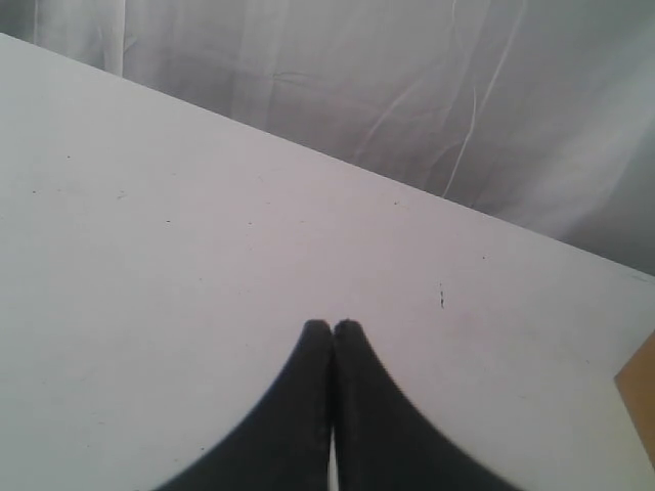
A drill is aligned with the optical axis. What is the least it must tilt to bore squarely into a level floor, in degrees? 59 degrees
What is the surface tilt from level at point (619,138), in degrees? 89 degrees
